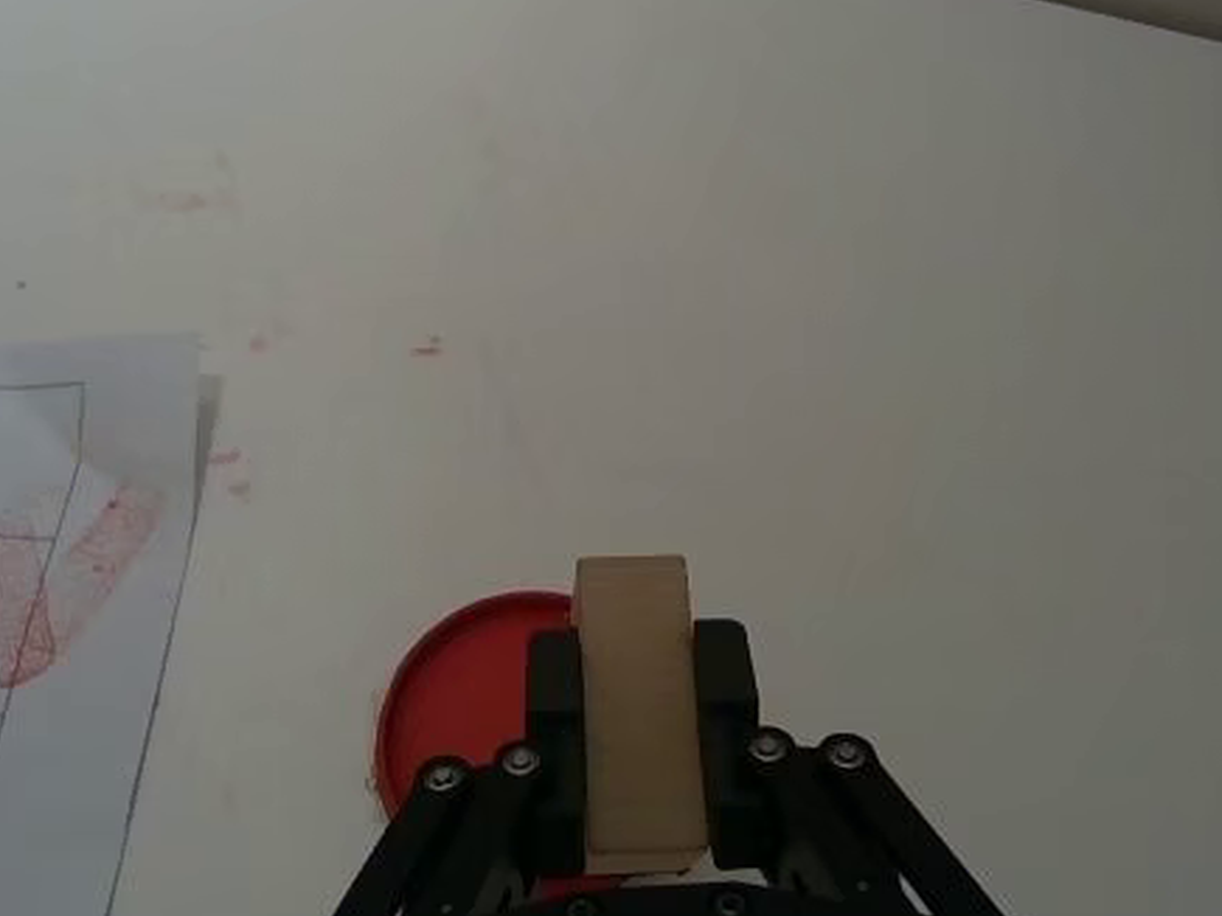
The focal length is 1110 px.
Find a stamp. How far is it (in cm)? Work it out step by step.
Location: (636, 706)
Opposite edges: (586, 718), (695, 711)
Size in pixels = √((695 − 586)² + (718 − 711)²) = 109 px
True size ≈ 1.6 cm
Distance = focal length × true size / size in pixels = 1110 × 1.6 / 109 = 16.3 cm
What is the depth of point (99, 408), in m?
0.265
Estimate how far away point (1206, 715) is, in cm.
26.4
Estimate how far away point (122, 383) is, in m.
0.270
